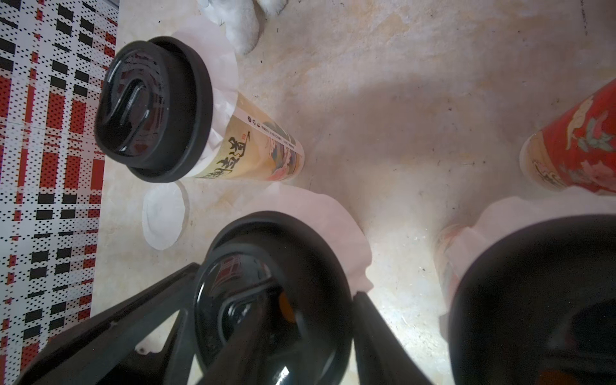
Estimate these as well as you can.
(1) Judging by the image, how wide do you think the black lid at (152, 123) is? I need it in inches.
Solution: 2.9
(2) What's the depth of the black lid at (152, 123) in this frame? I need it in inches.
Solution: 4.8
